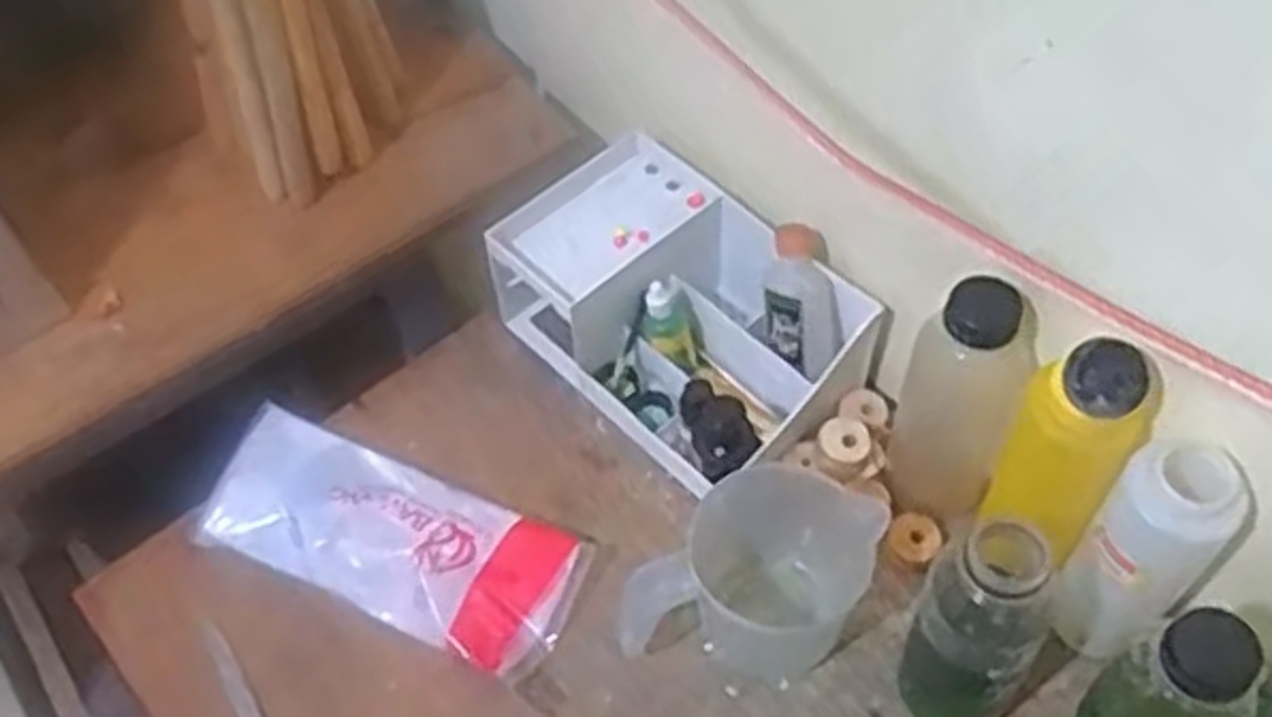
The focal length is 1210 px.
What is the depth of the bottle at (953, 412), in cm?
71.9
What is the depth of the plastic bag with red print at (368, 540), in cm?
77.5
